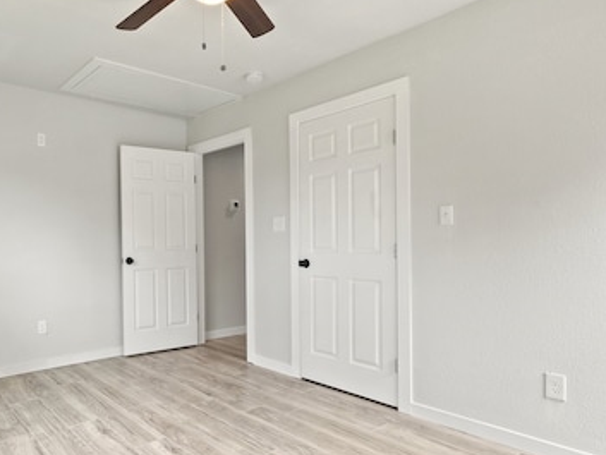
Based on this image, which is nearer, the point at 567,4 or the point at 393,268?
the point at 567,4

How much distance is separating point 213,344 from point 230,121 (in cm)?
230

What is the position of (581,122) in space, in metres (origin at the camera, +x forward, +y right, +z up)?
(2.48, 1.27, 0.49)

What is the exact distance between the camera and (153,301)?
4.13 meters

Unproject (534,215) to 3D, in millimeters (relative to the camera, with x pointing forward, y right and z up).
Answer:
(2594, 1130, 55)

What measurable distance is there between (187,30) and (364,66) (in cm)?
124

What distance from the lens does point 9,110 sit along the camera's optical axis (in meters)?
3.30

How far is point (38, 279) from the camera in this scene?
3.44 metres

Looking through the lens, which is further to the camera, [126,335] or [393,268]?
[126,335]

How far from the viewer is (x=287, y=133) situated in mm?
3715

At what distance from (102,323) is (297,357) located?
184 centimetres

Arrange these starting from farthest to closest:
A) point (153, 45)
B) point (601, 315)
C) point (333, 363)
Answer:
point (333, 363) > point (153, 45) > point (601, 315)

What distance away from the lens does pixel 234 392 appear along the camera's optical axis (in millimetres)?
3185

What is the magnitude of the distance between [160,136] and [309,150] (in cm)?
179

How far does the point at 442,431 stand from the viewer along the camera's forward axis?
278 cm

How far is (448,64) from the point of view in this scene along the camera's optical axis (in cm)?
288

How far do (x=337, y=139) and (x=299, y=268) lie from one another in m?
1.03

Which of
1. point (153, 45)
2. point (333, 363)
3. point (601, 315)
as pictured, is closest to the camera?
point (601, 315)

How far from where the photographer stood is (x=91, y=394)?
9.70 feet

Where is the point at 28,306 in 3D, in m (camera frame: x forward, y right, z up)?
(3.36, -2.33, -0.67)

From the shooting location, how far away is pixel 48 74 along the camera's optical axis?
3.18 m

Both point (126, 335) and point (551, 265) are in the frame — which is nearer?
point (551, 265)

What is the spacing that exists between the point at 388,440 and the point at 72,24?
3.04 meters
